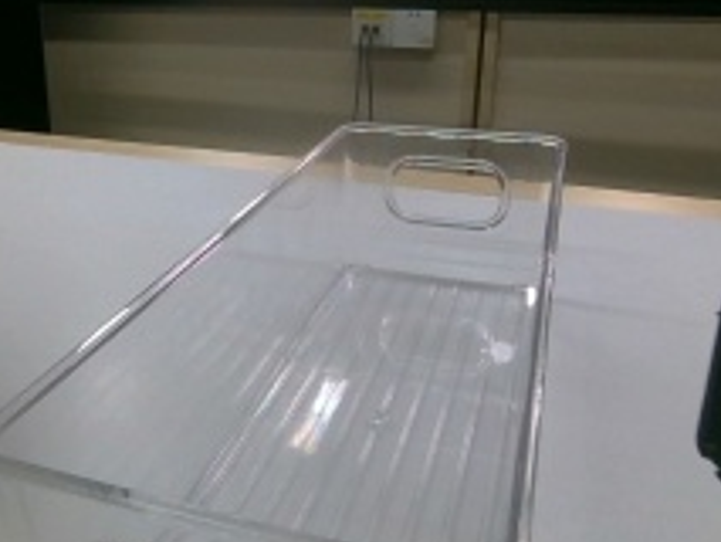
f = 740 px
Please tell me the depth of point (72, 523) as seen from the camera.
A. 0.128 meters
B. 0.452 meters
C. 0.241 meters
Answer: A.
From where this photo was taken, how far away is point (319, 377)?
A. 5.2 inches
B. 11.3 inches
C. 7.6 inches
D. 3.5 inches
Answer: B.
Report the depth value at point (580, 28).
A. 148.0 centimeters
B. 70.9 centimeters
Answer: A.
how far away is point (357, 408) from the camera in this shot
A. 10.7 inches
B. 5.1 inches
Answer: A.
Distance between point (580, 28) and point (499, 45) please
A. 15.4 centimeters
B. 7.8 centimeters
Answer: A.
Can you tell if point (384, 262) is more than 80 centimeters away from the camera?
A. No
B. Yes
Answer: A.
